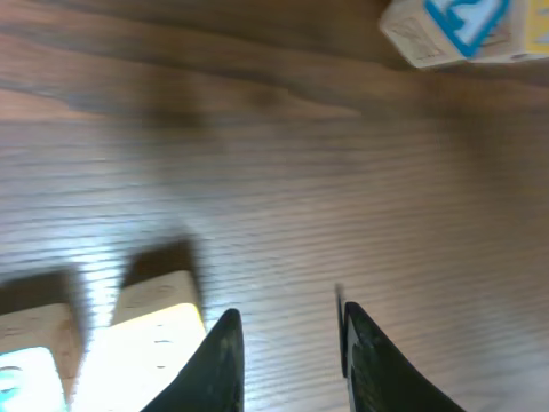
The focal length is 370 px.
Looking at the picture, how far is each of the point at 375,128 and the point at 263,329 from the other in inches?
4.20

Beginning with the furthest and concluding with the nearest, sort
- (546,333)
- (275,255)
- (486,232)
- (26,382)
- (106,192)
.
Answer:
1. (546,333)
2. (486,232)
3. (275,255)
4. (106,192)
5. (26,382)

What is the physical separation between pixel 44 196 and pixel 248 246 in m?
0.08

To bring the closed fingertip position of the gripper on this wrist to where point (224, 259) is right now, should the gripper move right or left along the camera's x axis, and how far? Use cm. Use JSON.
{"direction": "left", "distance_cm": 2.4}

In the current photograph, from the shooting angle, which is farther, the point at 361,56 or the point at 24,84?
the point at 361,56

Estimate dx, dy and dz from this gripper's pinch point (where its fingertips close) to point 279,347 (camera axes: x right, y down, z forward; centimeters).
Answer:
(0.0, 3.4, 8.5)

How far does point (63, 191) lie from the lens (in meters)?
0.14

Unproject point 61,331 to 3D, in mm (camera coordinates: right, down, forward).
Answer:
(-77, 45, 135)

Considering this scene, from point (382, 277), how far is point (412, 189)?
0.05 meters

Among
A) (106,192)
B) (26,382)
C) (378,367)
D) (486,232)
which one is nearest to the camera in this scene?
(378,367)

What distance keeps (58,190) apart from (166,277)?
0.171ft

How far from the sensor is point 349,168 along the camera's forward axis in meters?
0.17

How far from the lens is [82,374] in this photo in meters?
0.16

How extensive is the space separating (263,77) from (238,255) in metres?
0.08

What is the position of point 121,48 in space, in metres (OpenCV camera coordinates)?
(-0.055, -0.057, 0.134)

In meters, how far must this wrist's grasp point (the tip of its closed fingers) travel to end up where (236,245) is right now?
0.07

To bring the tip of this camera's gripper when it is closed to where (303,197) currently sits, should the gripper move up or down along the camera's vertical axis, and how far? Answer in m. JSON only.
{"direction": "up", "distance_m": 0.038}

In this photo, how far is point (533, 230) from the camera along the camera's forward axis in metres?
0.21

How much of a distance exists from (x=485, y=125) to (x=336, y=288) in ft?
0.37

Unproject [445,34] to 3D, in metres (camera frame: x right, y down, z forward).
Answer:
(0.063, -0.063, 0.134)

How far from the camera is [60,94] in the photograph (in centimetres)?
13.2

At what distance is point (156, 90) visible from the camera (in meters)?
0.14

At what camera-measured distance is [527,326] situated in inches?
8.91

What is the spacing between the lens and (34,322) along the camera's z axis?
0.444 feet

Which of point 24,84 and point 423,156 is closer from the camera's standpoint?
point 24,84

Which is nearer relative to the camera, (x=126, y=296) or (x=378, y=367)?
(x=378, y=367)

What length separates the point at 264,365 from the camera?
17.9 centimetres
